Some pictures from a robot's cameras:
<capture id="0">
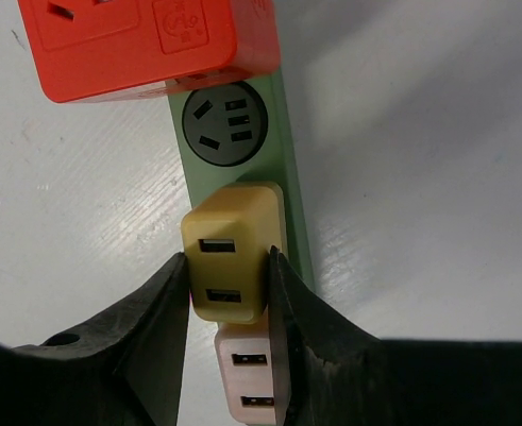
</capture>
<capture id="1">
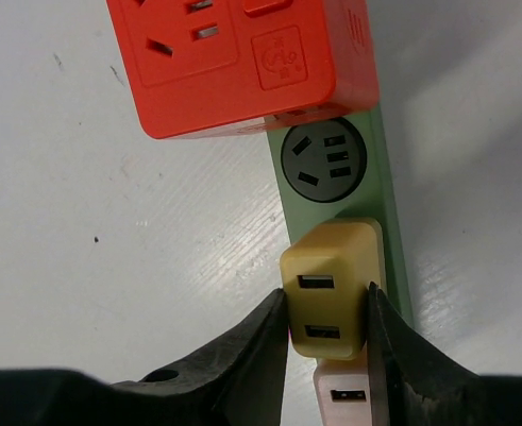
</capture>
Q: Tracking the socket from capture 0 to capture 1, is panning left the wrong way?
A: yes
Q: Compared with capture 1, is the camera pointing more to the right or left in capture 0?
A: right
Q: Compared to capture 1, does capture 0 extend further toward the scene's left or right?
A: right
